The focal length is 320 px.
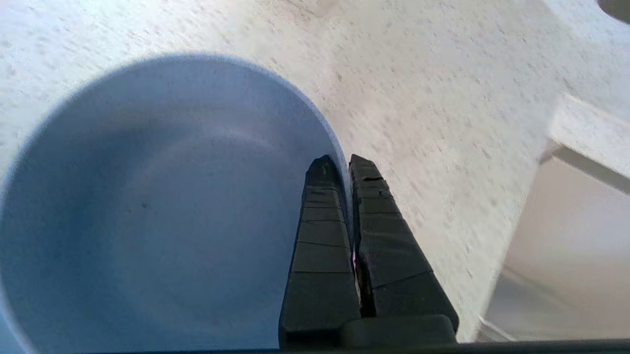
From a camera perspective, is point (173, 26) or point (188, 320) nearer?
point (188, 320)

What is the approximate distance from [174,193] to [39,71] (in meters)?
0.12

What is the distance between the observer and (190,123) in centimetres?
15.8

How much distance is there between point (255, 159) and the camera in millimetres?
161

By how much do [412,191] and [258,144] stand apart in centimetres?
9.2

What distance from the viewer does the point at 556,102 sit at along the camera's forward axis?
0.22 m

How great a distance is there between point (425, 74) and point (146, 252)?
0.659 ft

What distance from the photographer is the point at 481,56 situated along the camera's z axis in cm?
22.9

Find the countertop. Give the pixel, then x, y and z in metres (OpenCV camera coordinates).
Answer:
(443, 98), at (0.088, -0.058, 0.214)

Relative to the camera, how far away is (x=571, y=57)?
0.23 m

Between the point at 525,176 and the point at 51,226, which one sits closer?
the point at 51,226

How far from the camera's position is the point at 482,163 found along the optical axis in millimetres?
199

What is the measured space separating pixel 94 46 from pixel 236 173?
0.13 metres

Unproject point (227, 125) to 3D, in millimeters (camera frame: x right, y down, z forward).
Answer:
(-43, -29, 160)

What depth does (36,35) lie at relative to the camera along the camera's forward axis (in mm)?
199

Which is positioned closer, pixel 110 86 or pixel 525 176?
pixel 110 86

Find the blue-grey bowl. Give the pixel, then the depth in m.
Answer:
(162,206), 0.156 m

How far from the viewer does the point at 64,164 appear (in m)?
0.14

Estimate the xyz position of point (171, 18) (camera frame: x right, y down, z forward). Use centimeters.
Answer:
(-9.4, -11.0, 21.1)
